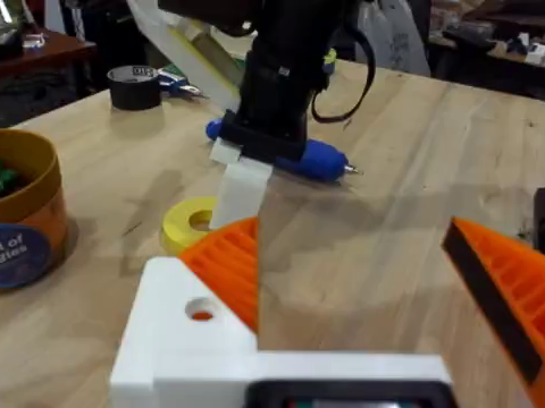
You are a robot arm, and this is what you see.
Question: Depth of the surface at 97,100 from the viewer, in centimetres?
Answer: 70.4 centimetres

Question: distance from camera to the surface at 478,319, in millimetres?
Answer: 367 millimetres

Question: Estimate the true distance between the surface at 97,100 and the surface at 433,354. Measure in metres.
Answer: 0.642 metres

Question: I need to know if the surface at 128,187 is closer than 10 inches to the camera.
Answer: no

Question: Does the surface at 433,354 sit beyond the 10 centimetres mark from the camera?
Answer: yes

